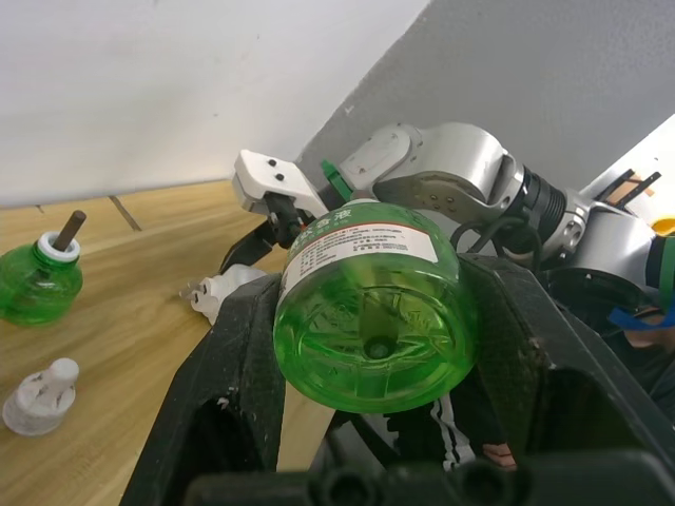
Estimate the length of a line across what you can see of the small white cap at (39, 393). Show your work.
True size ~ 2.5 cm
Endpoints: (23, 380), (65, 413)
Apparent size = sqrt((65 - 23)**2 + (413 - 380)**2) = 53 px
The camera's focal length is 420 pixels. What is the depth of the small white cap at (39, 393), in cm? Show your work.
Depth = focal length * true size / apparent size = 420 * 2.5 / 53 = 19.8 cm
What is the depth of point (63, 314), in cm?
24.6
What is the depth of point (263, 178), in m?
0.291
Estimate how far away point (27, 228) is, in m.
0.277
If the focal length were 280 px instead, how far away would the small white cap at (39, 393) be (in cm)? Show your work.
Depth = focal length * true size / apparent size = 280 * 2.5 / 53 = 13.2 cm
